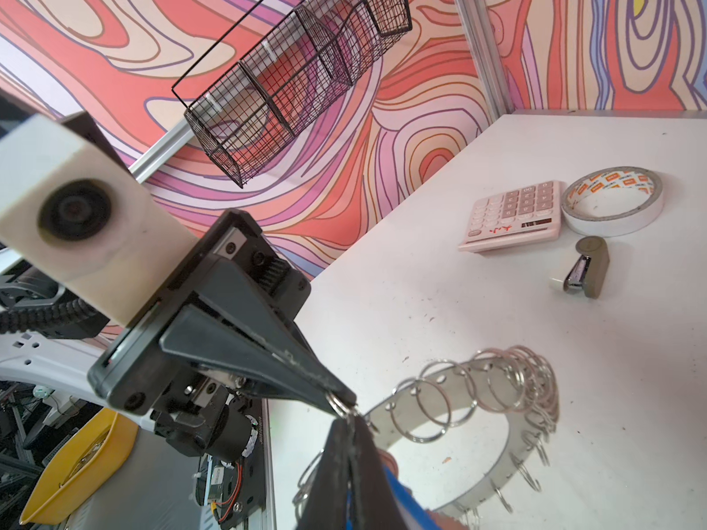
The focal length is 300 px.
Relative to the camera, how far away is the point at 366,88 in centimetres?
60.7

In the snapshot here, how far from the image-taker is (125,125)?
504mm

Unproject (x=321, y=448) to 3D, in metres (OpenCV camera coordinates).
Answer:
(-0.042, 0.224, 0.386)

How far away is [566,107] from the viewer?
1.898ft

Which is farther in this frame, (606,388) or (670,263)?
(670,263)

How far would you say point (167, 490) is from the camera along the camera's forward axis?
492mm

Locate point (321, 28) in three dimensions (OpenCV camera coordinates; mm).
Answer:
(-57, -384, 510)

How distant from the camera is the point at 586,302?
0.320 m

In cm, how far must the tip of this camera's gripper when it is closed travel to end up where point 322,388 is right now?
2.0

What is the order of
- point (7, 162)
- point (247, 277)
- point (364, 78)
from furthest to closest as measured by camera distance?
point (364, 78) → point (247, 277) → point (7, 162)

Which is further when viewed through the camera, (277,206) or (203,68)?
(277,206)

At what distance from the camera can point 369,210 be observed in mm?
714

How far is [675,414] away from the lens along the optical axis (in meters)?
0.233

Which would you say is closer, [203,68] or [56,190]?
[56,190]

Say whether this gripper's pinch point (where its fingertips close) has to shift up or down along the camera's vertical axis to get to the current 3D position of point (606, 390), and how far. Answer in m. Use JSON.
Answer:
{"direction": "down", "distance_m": 0.052}

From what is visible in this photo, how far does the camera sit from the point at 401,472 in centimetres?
31.4

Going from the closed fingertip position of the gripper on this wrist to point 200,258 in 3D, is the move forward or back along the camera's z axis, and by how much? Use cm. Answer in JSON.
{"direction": "forward", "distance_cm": 5.5}

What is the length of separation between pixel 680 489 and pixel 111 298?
0.358 metres

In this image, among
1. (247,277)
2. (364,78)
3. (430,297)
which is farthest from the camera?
(364,78)

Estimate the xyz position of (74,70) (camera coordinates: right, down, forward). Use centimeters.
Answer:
(-44.4, -29.1, 45.8)

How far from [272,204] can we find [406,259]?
12.35 inches

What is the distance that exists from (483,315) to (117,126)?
650mm

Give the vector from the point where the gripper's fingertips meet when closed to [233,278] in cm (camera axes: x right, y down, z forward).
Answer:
(-5.0, -4.4, 3.7)

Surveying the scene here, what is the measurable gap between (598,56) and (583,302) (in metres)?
0.404

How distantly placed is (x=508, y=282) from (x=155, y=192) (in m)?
0.629

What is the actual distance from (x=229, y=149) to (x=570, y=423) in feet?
1.992

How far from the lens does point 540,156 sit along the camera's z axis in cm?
50.7
